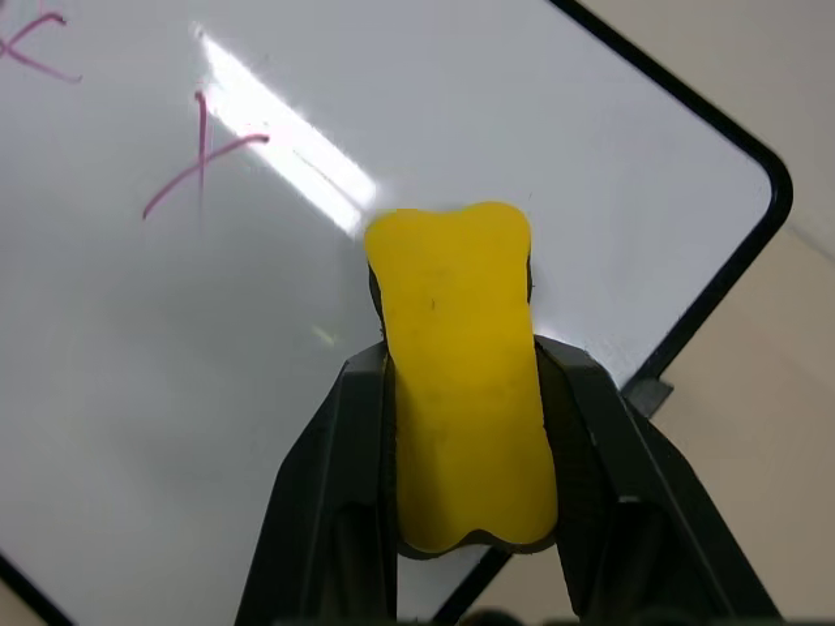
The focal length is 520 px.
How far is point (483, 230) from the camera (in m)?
0.101
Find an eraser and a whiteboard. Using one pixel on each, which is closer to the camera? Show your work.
Eraser: pixel (459, 417), depth ≈ 8.4 cm
Whiteboard: pixel (158, 393), depth ≈ 12.4 cm
Comparison: 8.4 < 12.4
Answer: eraser
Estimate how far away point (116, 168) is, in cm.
13.2
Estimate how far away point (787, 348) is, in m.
0.125
